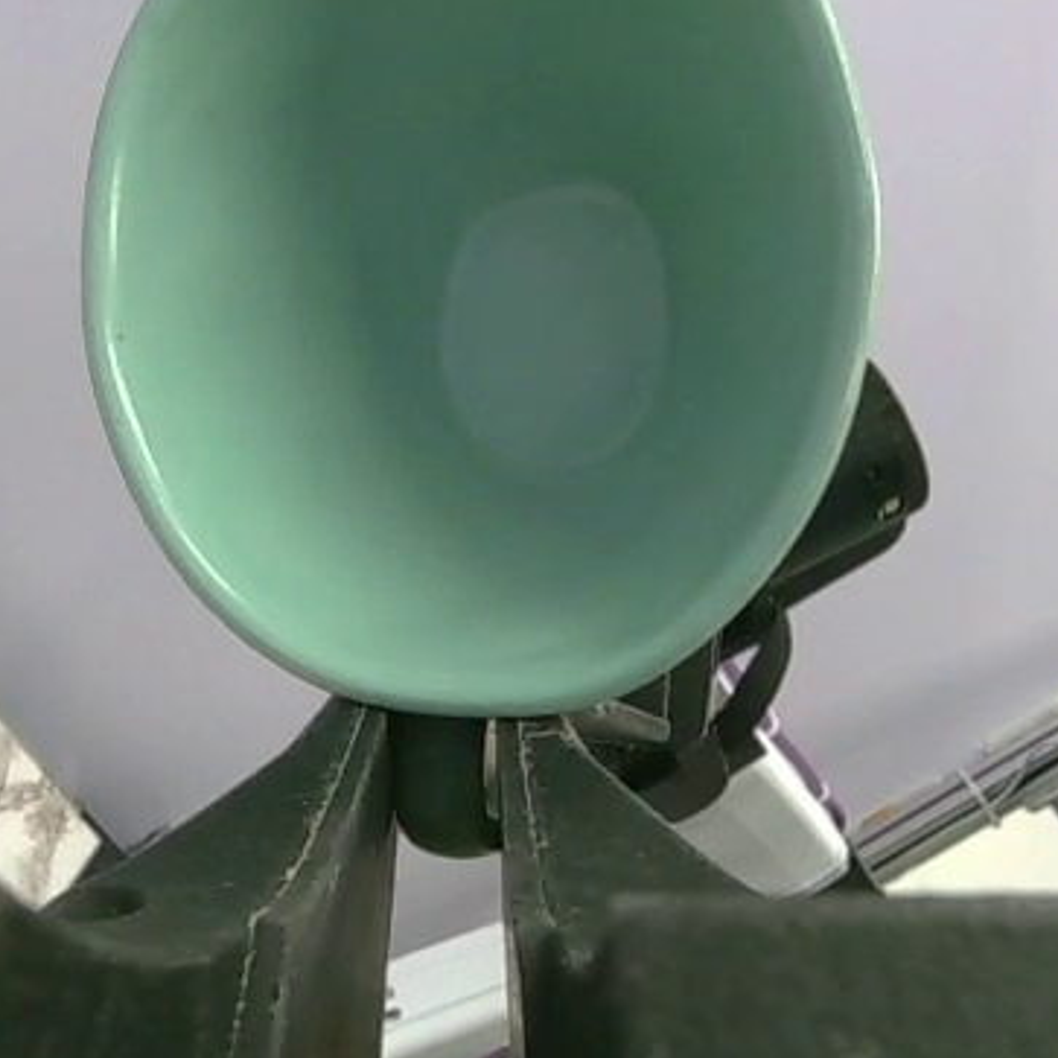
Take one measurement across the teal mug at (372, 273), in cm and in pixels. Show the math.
True span ≈ 8.5 cm
Opposite edges: (85, 273), (872, 273)
Span in pixels = 872 - 85 = 787 px
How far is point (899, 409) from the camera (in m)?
0.308
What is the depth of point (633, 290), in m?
0.144
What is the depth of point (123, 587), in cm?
79.5
